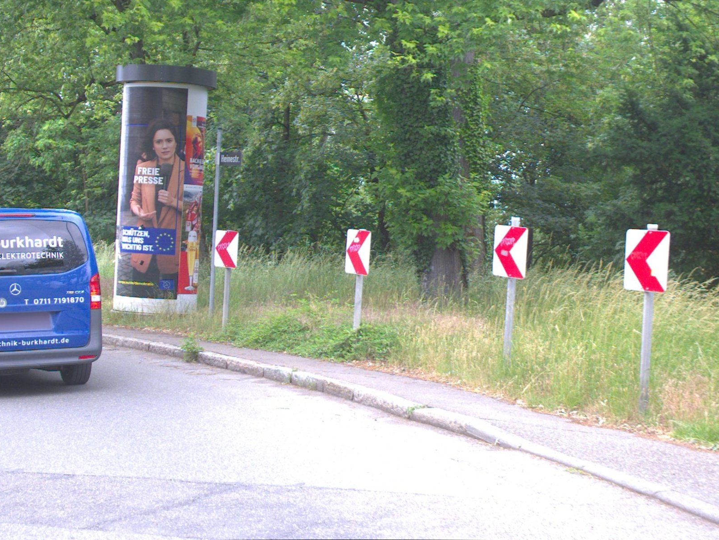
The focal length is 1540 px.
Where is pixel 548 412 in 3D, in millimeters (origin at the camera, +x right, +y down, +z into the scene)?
(1634, 1223, 13345)

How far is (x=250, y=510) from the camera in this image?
29.3ft

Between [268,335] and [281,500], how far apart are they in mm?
10216

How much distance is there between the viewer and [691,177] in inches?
779

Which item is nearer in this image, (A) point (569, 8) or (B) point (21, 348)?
(B) point (21, 348)

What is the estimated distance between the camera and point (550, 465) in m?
10.3

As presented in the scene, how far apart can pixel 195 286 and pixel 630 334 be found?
12.1m

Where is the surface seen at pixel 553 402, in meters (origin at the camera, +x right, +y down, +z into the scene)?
(1.71, 1.16, 13.61)

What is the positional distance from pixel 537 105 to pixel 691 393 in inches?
984

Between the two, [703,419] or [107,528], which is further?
[703,419]

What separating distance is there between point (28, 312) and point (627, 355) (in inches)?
220

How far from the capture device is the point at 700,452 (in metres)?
10.9

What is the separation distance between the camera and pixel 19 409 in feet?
46.7

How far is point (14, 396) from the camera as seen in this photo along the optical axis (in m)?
15.2

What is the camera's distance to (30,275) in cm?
1458

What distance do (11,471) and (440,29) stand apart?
10648 millimetres

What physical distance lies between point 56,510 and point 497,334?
26.0ft

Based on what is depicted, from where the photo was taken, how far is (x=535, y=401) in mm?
13933

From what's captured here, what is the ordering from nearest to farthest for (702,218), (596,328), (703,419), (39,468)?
(39,468) → (703,419) → (596,328) → (702,218)

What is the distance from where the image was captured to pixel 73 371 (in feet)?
51.2

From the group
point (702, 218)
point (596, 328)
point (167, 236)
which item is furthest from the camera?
point (167, 236)

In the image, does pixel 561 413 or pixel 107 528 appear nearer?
pixel 107 528

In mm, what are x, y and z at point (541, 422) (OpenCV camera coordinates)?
(1445, 1204, 12266)
